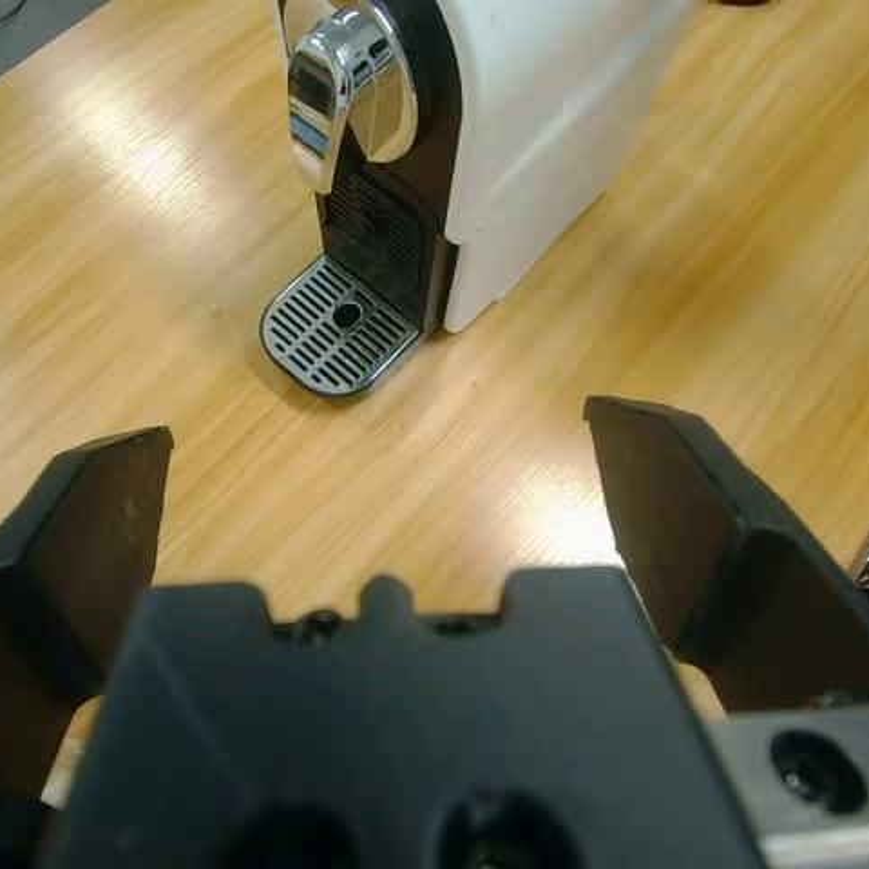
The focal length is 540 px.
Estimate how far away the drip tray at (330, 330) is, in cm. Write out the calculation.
True size: about 8.2 cm
Opposite edges: (282, 292), (381, 374)
Apparent size = sqrt((381 - 282)^2 + (374 - 292)^2) = 129 px
Distance = focal length * true size / apparent size = 540 * 8.2 / 129 = 34.3 cm
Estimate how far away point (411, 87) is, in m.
0.184
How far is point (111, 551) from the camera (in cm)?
9.3
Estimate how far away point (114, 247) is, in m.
0.375
